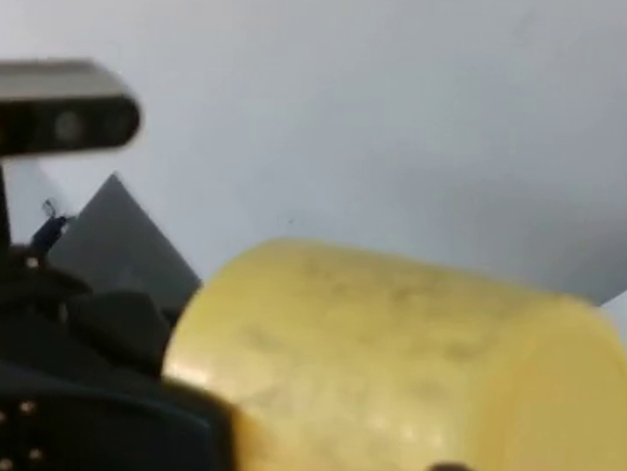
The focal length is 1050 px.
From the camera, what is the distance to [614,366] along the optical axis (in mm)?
221

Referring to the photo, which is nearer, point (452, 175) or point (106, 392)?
point (106, 392)

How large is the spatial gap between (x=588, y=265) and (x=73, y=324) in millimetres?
1440

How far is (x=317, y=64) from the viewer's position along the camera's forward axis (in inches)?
60.71

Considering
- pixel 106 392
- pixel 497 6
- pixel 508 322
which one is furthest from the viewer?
pixel 497 6

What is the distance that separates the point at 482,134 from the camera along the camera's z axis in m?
1.55

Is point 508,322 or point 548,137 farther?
point 548,137

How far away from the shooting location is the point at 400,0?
1.48 meters

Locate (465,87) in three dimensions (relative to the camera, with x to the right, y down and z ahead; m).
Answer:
(0.220, -0.215, 1.522)

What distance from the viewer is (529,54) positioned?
58.34 inches

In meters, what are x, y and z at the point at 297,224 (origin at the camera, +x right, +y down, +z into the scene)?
(-0.026, -0.018, 1.675)

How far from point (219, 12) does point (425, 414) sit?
138.5 cm

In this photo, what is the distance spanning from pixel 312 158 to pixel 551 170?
36.3 centimetres

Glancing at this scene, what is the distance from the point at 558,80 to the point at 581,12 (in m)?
0.10

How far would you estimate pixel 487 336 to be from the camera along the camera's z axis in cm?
20.5

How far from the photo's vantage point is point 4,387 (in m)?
0.24

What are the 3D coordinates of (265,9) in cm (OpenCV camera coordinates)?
(-6.7, -32.3, 151.5)

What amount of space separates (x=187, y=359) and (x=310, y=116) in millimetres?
1364

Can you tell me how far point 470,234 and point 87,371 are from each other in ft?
4.67

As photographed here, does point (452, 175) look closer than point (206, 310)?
No

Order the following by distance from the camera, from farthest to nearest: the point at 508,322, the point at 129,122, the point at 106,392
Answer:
the point at 129,122 > the point at 106,392 > the point at 508,322

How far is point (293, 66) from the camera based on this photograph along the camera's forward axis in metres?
1.55

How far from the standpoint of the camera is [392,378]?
207 millimetres
